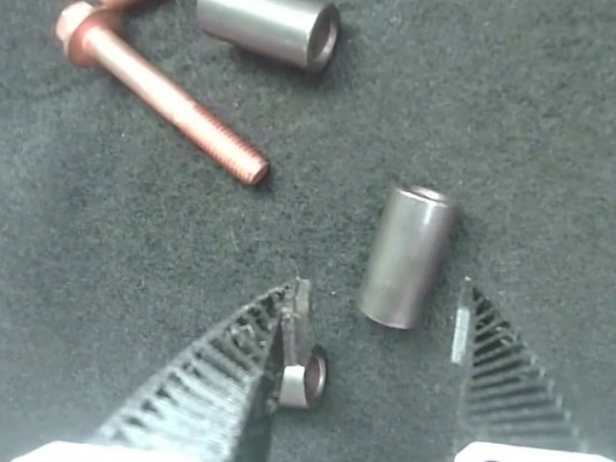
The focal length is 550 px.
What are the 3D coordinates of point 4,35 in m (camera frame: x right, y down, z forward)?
(-0.121, -0.078, 0.222)

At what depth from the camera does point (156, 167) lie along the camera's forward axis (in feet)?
0.645

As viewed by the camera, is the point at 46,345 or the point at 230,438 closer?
the point at 230,438

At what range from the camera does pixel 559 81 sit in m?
0.133

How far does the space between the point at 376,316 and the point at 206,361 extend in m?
0.060

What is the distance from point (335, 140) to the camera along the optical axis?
0.534ft

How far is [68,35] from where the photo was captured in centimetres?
17.7

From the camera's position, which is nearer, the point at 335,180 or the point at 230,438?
the point at 230,438

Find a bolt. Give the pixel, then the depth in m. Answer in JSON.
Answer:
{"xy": [165, 90], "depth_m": 0.170}

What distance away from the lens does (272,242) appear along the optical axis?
17.9cm

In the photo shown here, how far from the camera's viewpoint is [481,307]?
0.112 metres

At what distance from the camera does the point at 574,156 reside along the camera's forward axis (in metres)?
0.134

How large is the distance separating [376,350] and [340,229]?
1.51 inches

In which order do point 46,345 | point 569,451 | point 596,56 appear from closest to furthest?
point 569,451 < point 596,56 < point 46,345

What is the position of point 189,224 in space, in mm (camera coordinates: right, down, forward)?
(-41, -2, 194)

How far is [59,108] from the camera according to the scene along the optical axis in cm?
21.4

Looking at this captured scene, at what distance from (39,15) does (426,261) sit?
174mm

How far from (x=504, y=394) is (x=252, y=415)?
4.3cm
